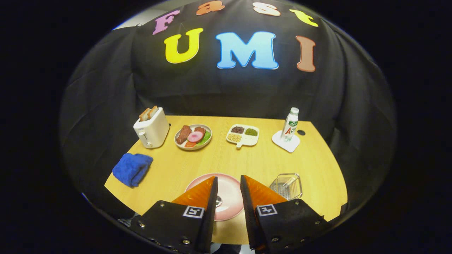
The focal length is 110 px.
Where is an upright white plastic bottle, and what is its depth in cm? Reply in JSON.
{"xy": [291, 124], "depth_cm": 45.6}
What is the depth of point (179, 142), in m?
0.52
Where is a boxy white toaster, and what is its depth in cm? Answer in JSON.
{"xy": [152, 131], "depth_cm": 42.9}
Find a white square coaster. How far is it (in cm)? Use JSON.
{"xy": [286, 145], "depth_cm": 50.1}
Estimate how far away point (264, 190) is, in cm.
10.0
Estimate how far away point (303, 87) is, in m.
0.56
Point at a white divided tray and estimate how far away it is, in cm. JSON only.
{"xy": [243, 135], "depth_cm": 57.0}
